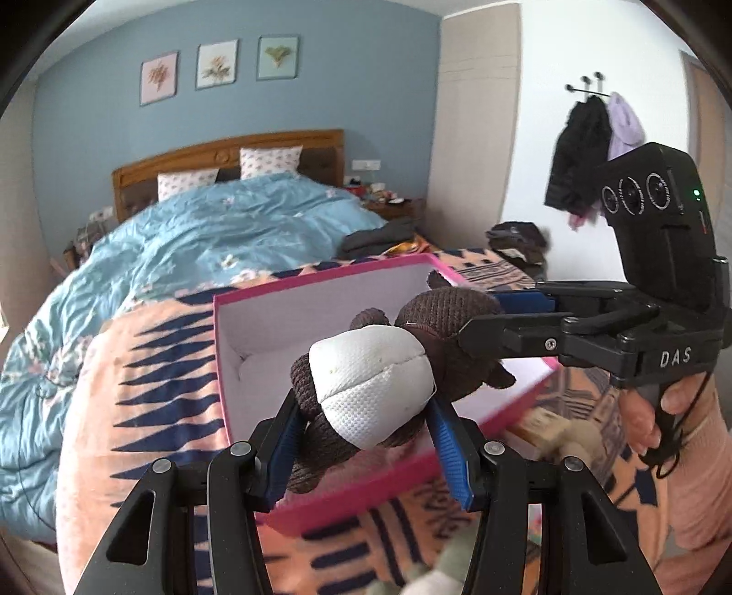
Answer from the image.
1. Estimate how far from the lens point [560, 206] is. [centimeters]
119.1
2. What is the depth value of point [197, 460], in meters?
0.226
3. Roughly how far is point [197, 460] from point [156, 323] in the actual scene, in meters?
0.288
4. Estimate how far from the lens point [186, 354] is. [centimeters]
34.2
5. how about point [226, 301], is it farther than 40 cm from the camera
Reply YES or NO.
NO
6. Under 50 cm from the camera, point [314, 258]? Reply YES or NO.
NO
